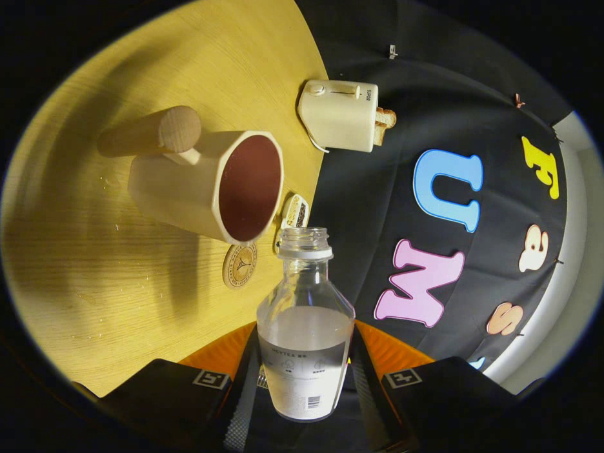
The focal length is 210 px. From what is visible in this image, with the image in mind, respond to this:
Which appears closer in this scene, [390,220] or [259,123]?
[259,123]

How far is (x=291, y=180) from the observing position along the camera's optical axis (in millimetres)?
457

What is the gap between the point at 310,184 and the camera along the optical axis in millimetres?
609

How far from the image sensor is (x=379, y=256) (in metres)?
0.713

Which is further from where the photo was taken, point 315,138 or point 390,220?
point 390,220

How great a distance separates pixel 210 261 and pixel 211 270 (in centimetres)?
1.3

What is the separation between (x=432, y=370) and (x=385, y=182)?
2.410 ft

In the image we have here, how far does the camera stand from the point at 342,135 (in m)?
0.443

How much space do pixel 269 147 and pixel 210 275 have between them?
18.3 centimetres

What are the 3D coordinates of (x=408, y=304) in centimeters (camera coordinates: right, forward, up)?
(40.8, 68.4, -34.2)

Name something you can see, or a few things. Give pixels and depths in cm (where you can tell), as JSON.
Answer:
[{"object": "open bottle", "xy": [304, 317], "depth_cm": 10.2}, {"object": "small coaster", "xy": [240, 265]}, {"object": "cream cup", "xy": [201, 185], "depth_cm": 8.6}]

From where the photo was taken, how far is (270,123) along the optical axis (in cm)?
31.6

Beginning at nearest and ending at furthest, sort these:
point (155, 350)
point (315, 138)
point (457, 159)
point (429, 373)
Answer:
point (429, 373) < point (155, 350) < point (315, 138) < point (457, 159)

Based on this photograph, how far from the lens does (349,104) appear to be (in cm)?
35.0

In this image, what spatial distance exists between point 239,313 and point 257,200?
0.846 ft

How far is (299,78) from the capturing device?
14.67 inches

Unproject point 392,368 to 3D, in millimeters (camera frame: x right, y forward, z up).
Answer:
(43, 72, -78)

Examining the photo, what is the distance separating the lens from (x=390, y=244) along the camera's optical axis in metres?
0.702
